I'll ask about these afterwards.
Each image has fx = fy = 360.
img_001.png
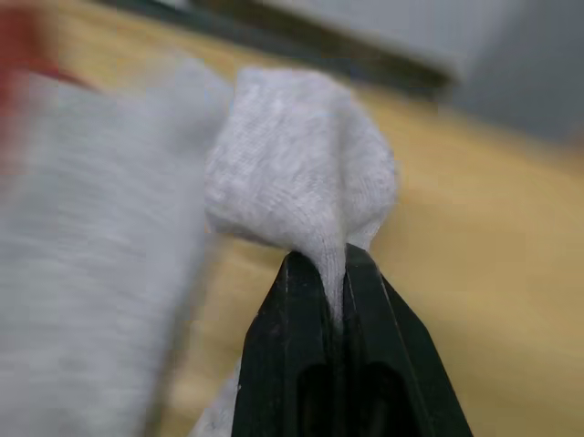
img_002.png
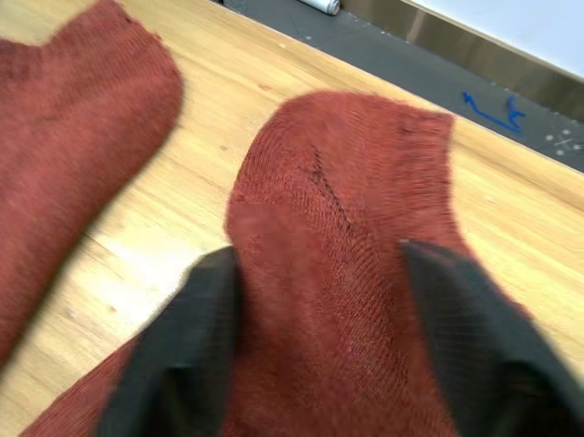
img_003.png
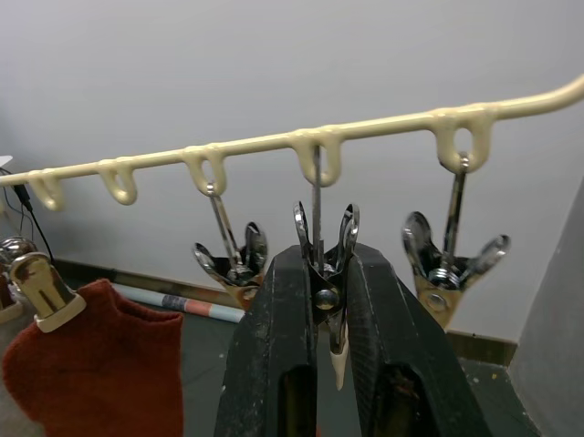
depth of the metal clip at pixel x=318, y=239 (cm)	9.8
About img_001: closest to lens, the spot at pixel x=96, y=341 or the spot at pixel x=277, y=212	spot at pixel x=277, y=212
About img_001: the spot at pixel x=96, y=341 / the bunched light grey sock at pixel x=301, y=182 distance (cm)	7.6
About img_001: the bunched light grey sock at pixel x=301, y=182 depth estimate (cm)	8.1
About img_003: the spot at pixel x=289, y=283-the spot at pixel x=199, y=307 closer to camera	spot at pixel x=289, y=283
